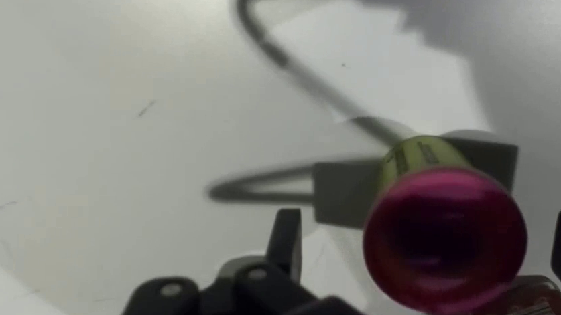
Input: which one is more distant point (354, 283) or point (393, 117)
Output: Point (354, 283).
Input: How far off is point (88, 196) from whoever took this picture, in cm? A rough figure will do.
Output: 23 cm.
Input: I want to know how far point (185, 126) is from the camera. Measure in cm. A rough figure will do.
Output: 21 cm.
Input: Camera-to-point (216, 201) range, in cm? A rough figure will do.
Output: 22 cm.
